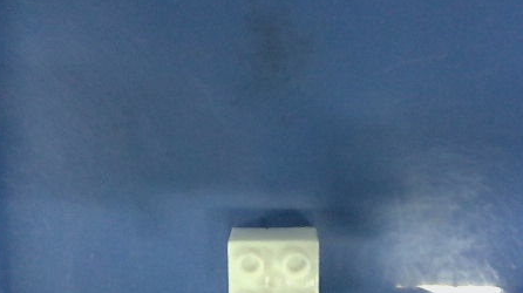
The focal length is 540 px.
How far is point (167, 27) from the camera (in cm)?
20.0
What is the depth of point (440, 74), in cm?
20.1
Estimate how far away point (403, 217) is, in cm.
20.9
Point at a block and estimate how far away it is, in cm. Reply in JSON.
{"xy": [273, 263], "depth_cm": 19.1}
